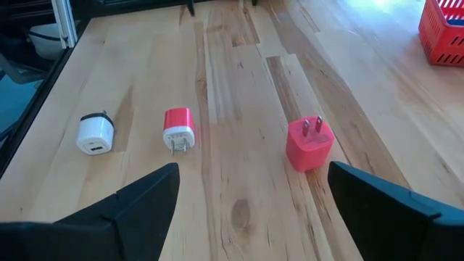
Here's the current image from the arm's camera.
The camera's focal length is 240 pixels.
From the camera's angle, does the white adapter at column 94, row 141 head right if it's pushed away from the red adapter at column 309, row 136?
no

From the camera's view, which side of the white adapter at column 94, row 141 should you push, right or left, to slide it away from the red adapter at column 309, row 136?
right

